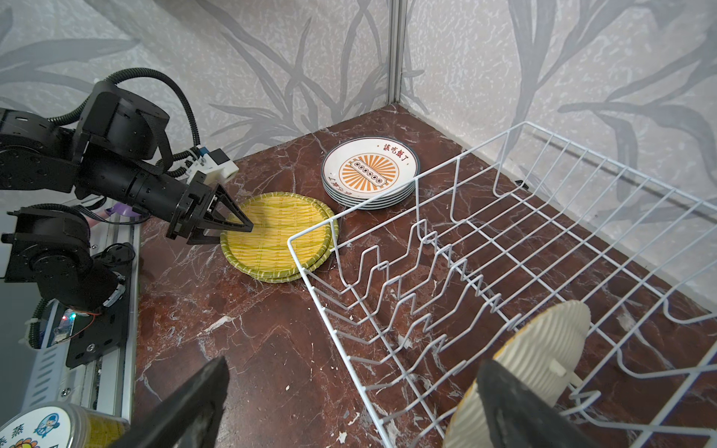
Is pixel (271,170) less than 100 cm away from where the picture was taken? -> Yes.
How much is the distance from pixel (271,170) to pixel (70,165) (centimeters)? Digits only. -> 35.1
Quick one: pixel (179,195) or pixel (70,165), which is farther out from the camera? -> pixel (179,195)
So how far away from us is pixel (631,79) in this picture (centimeters)? Digits only. -> 34.8
If I'm looking through this camera, how far away is pixel (219,144) (centimeters)? Digits only. -> 66.5
